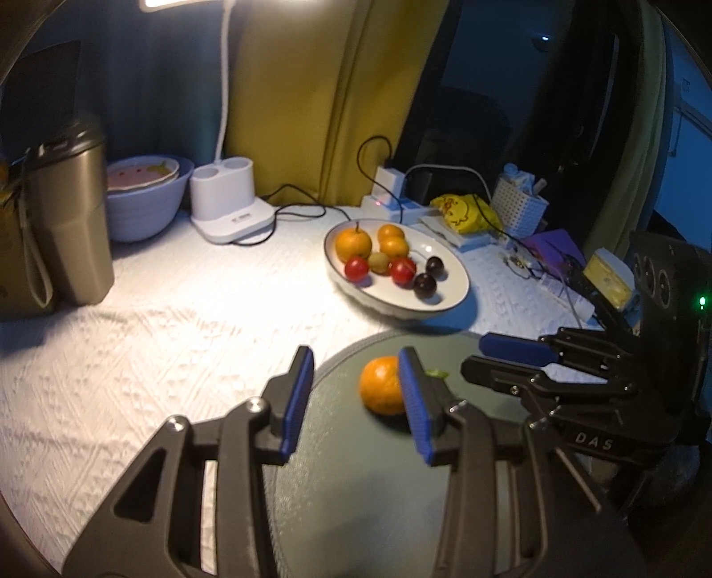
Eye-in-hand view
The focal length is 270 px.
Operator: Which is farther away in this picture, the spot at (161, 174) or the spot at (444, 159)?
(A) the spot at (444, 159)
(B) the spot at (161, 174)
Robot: (A) the spot at (444, 159)
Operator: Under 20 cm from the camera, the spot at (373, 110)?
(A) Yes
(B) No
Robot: (B) No
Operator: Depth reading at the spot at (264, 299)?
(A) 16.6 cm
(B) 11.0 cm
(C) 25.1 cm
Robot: (C) 25.1 cm
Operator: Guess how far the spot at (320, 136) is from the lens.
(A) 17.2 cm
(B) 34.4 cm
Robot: (B) 34.4 cm
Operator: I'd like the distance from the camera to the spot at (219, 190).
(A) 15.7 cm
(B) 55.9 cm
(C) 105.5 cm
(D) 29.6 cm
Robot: (D) 29.6 cm
